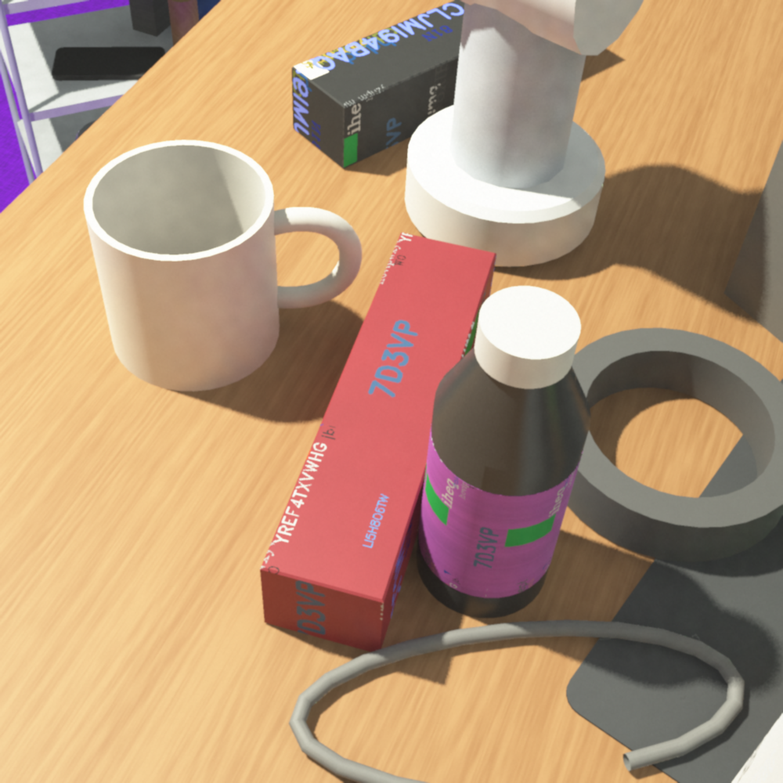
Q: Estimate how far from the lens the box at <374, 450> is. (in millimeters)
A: 406 mm
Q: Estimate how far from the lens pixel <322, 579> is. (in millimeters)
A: 370 mm
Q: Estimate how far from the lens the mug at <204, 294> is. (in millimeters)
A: 430 mm
